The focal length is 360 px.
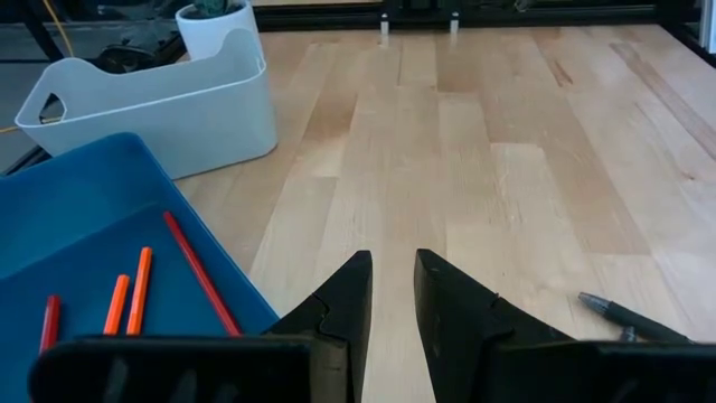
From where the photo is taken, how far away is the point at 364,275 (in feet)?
0.278

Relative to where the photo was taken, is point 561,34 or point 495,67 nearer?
point 495,67

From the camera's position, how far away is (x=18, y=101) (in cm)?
230.3

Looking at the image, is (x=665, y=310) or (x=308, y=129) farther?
(x=308, y=129)

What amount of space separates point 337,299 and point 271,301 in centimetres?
18.4

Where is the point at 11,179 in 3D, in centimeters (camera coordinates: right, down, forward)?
(-24.2, -1.8, 24.8)

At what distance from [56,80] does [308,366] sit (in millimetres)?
438

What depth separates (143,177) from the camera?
298 mm

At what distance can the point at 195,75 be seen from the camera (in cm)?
39.9

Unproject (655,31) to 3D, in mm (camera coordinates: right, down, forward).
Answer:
(421, -248, 514)

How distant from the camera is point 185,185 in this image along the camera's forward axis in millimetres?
333

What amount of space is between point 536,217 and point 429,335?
229 millimetres

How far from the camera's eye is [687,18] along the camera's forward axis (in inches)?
20.09

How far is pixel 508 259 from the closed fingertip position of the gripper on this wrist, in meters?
0.174

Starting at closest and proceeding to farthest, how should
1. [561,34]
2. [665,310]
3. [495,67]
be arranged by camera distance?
[665,310] → [495,67] → [561,34]

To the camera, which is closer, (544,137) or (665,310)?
(665,310)

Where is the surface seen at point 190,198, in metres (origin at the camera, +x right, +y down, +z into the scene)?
(-0.151, -0.006, 0.320)

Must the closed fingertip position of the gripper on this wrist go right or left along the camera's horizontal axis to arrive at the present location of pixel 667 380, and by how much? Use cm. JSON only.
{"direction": "right", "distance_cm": 2.0}

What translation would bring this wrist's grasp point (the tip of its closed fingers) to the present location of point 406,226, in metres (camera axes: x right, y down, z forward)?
(0.025, -0.002, 0.172)

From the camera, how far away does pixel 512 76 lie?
44.3 cm

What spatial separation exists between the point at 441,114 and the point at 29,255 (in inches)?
15.15

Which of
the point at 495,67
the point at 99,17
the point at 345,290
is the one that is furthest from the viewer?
the point at 99,17

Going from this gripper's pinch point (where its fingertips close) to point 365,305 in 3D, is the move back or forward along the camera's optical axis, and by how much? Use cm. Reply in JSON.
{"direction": "back", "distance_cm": 3.4}

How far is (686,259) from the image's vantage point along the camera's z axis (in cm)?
24.7

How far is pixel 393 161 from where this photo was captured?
1.114 ft

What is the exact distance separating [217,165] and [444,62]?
1.057 ft
